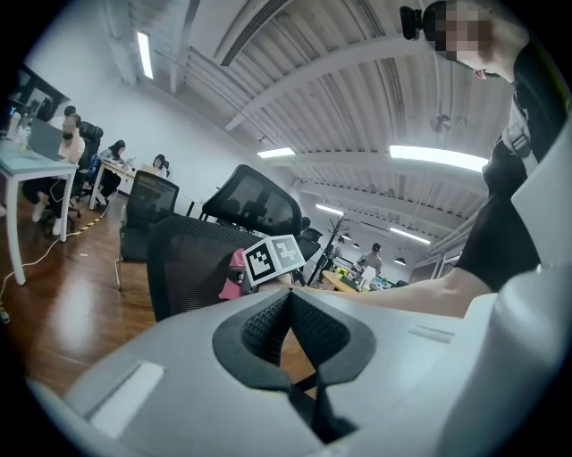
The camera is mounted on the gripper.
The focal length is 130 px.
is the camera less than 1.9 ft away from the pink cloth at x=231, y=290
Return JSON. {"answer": true}
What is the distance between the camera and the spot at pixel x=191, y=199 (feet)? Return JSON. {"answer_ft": 8.2}
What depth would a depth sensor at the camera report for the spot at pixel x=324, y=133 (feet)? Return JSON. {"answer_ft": 7.1}
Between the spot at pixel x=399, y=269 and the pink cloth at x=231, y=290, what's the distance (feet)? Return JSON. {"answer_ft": 17.5}
